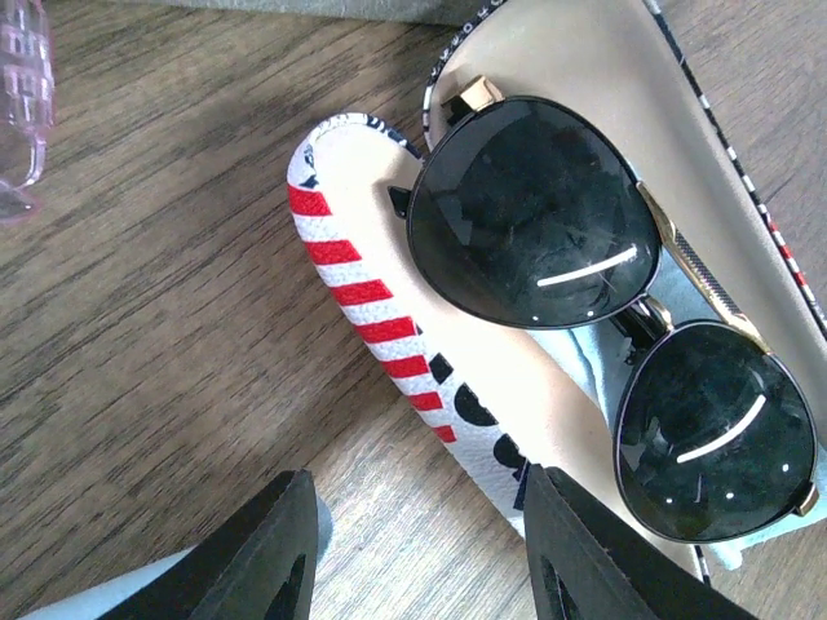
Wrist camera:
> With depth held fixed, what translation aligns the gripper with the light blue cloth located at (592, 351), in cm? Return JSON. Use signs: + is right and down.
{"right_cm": 4.6, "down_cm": -0.5}
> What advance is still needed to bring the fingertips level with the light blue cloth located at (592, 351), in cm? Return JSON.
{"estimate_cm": 4.7}
